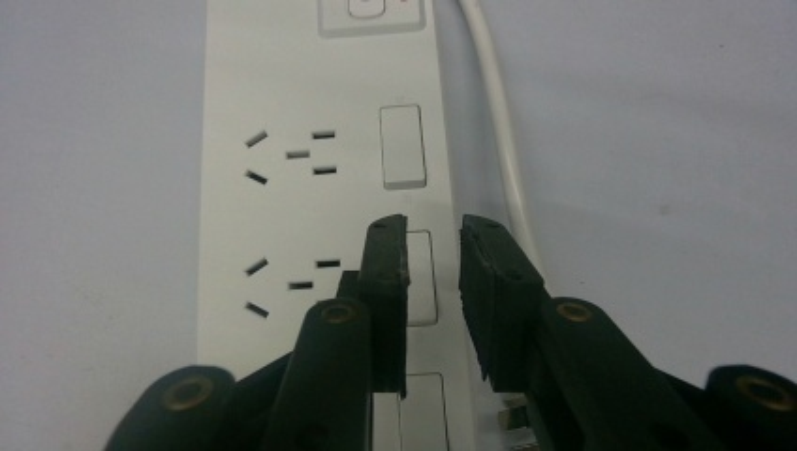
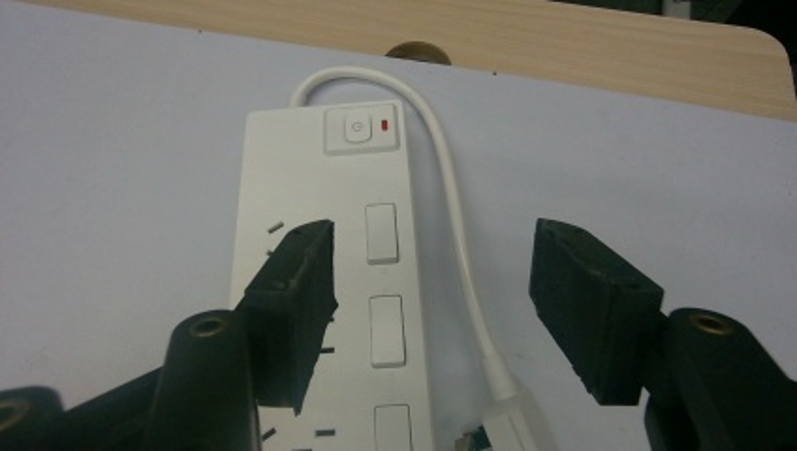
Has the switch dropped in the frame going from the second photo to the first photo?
no
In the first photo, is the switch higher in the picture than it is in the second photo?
yes
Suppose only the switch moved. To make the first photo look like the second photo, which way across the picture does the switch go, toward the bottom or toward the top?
toward the bottom
